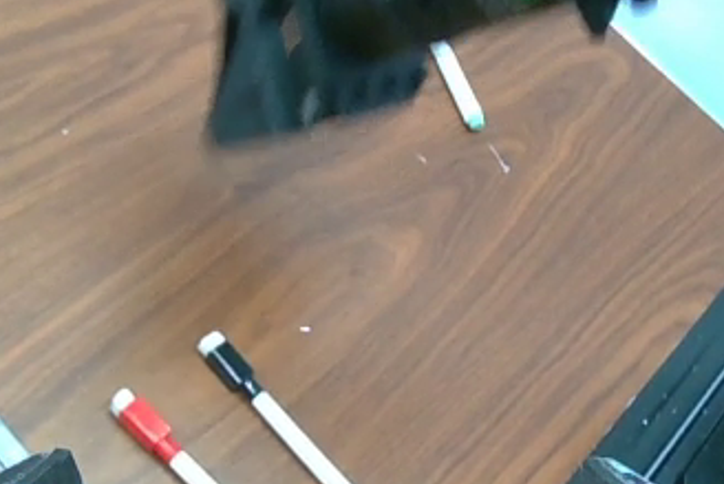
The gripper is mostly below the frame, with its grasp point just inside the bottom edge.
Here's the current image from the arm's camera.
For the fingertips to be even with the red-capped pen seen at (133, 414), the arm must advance 160 mm.
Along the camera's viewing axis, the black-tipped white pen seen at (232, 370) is 435 mm out.
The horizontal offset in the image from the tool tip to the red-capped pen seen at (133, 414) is 102 mm left.
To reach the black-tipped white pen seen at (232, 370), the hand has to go left.
